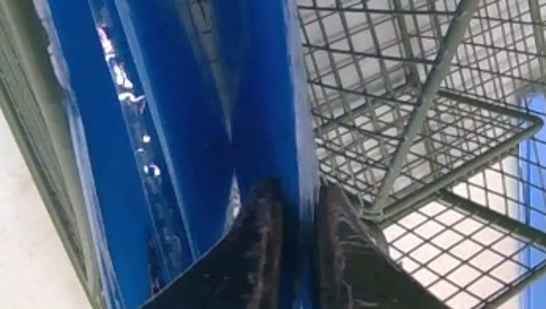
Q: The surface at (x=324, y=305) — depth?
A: 3.3 inches
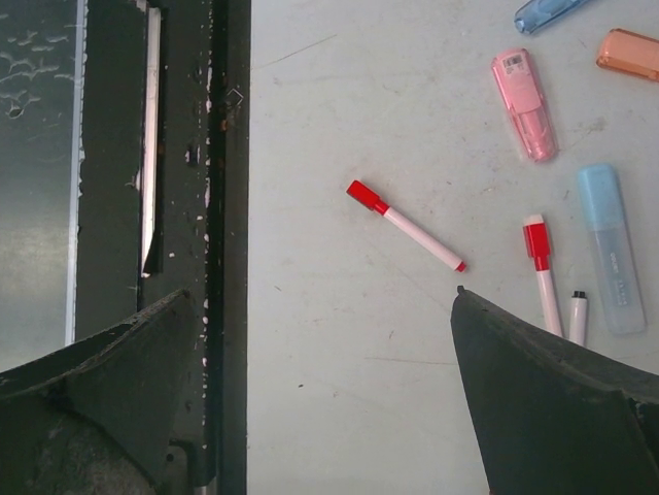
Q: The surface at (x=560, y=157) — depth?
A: 12.9 inches
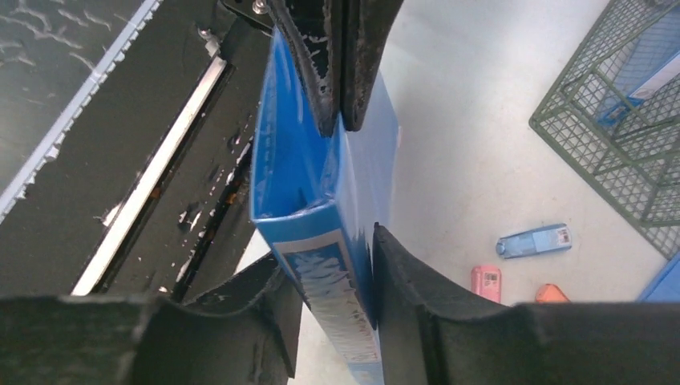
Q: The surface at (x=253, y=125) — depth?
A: 11.5 inches
